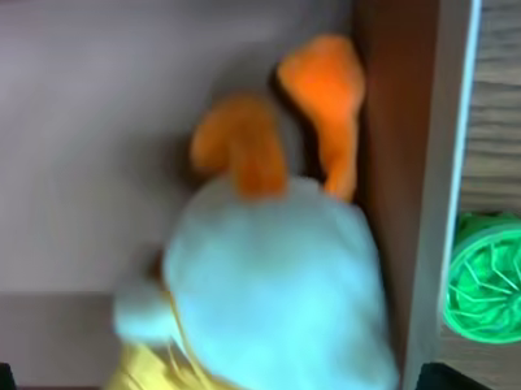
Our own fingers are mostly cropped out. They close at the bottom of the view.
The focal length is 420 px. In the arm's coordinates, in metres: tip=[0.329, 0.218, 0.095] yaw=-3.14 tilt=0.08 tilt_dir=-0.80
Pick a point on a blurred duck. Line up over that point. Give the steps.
Blurred duck: pixel (277, 299)
Where the gripper would land: (215, 305)
Error right in the image ≈ 0.019 m
Error up in the image ≈ 0.003 m
Image right, in the arm's axes = (cos(yaw), sin(yaw)) = (cos(-3.14), sin(-3.14)) = (-1.000, -0.002)
Image up, in the arm's axes = (-sin(yaw), cos(yaw)) = (0.002, -1.000)
Move = error right · image right + error up · image up = 0.019 · (-1.000, -0.002) + 0.003 · (0.002, -1.000) = (-0.019, -0.003) m
New position = tip + move = (0.329, 0.218) + (-0.019, -0.003) = (0.310, 0.215) m
Length of the move = √((-0.019)² + (-0.003)²) = 0.019 m
Lined up before moving (within 0.02 m)? 0.019 < 0.02, so yes
